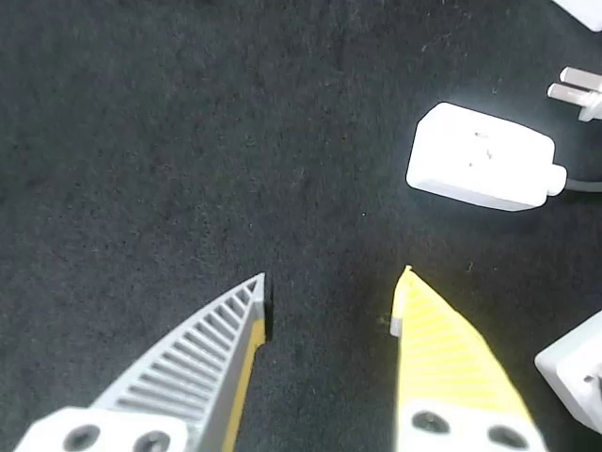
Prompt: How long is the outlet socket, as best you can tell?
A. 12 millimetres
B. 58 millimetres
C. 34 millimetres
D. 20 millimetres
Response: B. 58 millimetres

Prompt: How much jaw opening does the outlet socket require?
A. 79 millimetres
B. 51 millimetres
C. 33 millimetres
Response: C. 33 millimetres

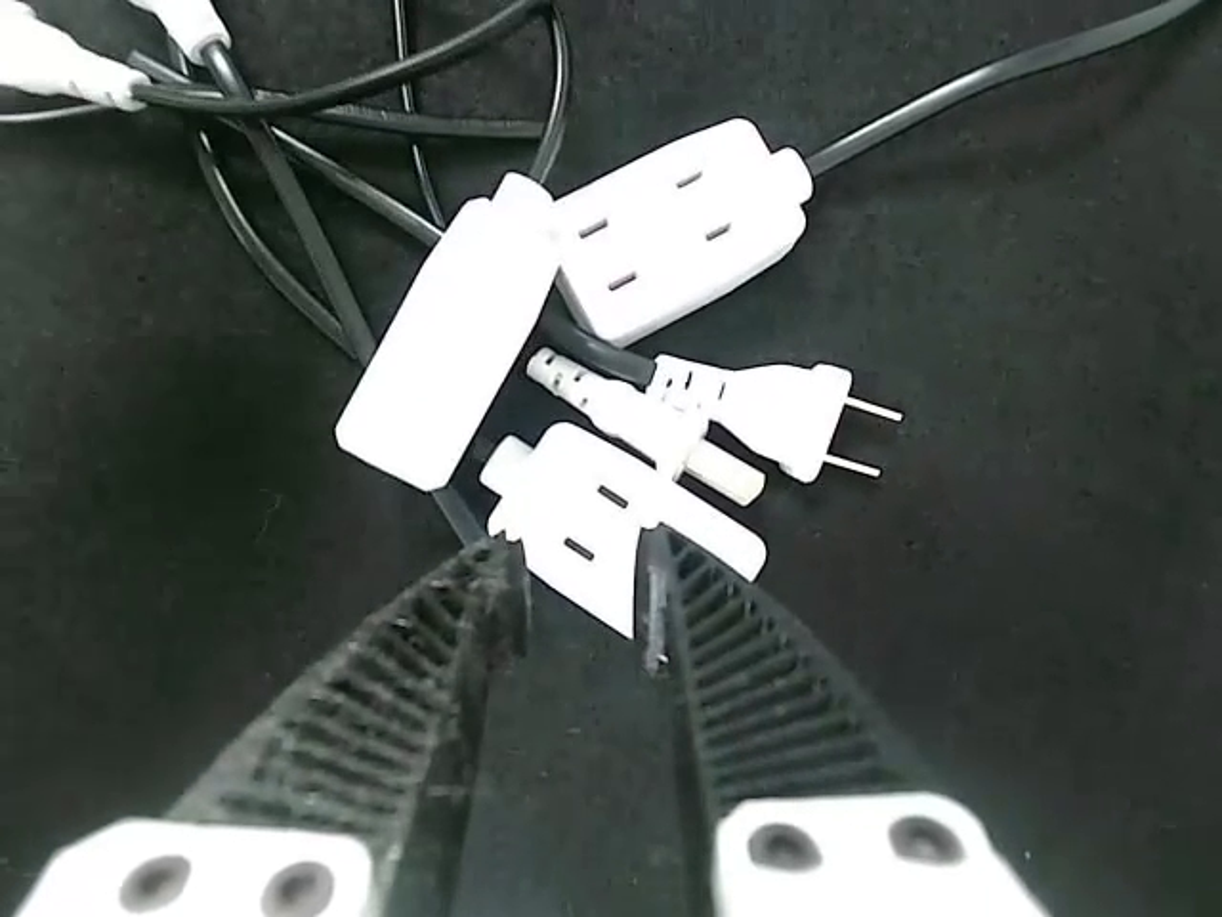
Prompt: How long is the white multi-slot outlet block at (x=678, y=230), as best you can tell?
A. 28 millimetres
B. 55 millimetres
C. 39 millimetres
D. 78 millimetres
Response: B. 55 millimetres

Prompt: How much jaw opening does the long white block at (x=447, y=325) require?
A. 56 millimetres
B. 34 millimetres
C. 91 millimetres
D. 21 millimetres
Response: D. 21 millimetres

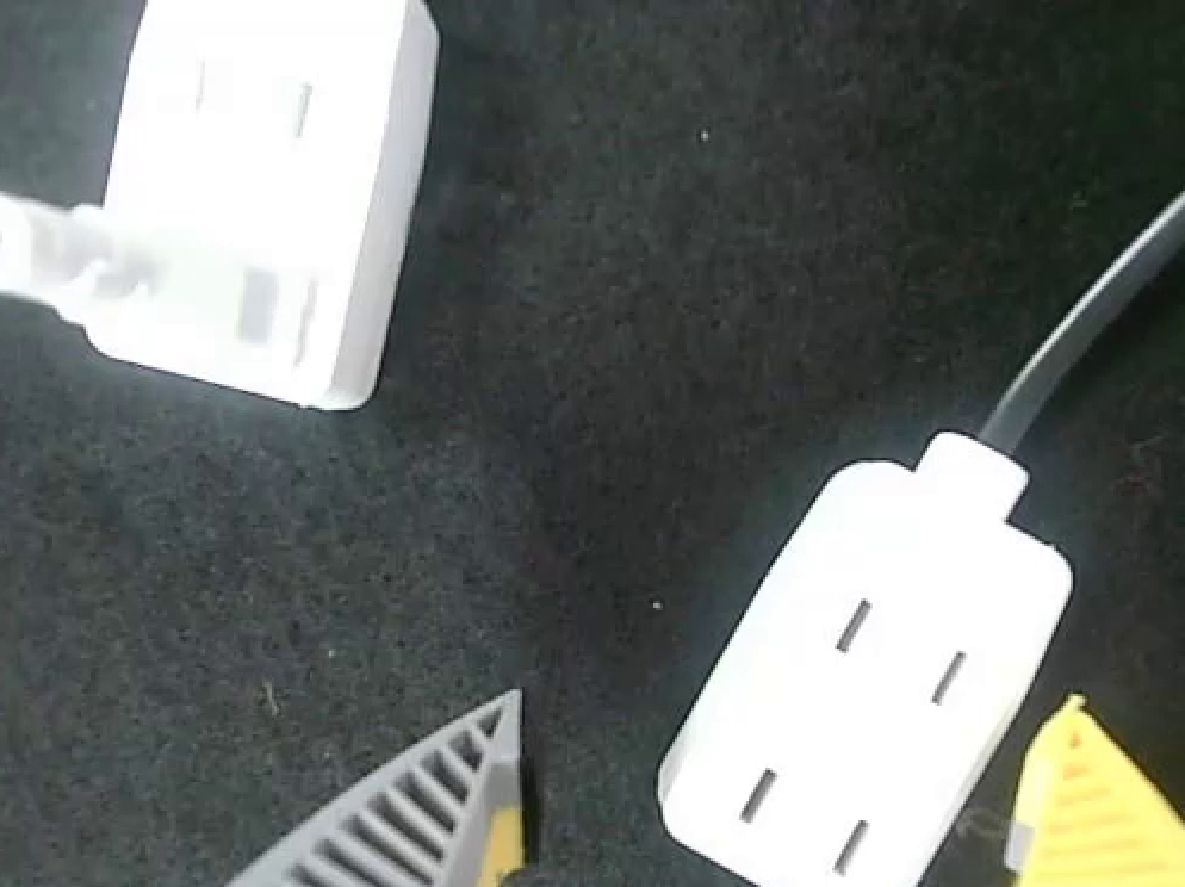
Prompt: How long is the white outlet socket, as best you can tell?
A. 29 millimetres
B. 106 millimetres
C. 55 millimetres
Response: C. 55 millimetres

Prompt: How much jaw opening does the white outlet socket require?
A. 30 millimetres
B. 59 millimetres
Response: A. 30 millimetres

